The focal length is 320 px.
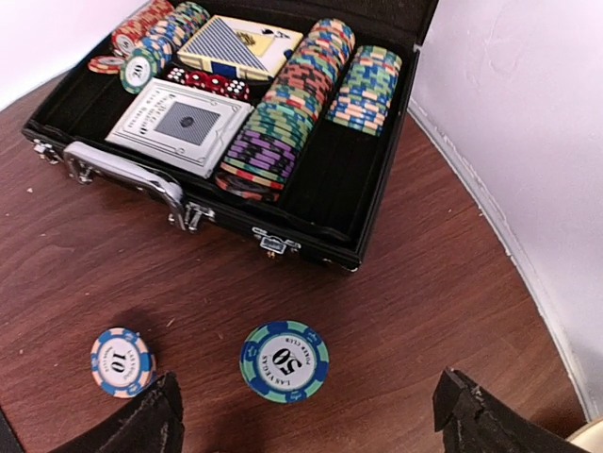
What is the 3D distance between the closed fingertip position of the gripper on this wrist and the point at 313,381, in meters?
0.05

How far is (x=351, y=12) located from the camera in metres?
0.24

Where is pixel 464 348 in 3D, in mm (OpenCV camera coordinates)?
(99, 78, 173)

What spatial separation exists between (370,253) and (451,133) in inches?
7.09

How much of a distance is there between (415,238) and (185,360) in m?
0.16

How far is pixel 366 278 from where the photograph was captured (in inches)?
7.47

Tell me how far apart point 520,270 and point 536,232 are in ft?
0.20

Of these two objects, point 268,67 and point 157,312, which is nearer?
point 157,312

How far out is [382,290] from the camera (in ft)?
0.61

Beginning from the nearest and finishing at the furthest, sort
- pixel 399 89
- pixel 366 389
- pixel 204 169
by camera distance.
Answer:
1. pixel 366 389
2. pixel 204 169
3. pixel 399 89

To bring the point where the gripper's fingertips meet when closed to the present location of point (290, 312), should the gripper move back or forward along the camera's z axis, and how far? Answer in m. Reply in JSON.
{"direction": "forward", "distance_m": 0.088}

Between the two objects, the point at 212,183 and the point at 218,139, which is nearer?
the point at 212,183

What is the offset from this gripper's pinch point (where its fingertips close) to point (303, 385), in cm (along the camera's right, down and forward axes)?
(-0.3, 2.0, 4.4)

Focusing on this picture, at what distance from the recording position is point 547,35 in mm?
149

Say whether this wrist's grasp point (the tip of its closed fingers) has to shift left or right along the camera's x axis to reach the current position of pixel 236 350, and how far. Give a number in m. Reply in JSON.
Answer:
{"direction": "left", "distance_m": 0.041}

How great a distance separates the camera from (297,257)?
0.19 m

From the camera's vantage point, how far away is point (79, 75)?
0.733 ft

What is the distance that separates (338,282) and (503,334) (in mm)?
119

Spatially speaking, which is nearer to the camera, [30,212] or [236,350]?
[236,350]

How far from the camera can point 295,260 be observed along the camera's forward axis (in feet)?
0.63

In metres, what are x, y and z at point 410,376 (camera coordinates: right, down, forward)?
(0.061, 0.089, 0.166)

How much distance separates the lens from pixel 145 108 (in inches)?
7.95

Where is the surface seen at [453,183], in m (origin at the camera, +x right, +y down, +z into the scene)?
(0.110, -0.030, 0.221)

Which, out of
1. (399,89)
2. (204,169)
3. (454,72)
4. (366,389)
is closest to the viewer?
(366,389)

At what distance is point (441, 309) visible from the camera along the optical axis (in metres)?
0.18

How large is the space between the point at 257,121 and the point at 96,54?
0.21m

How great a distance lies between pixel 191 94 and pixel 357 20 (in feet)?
0.52
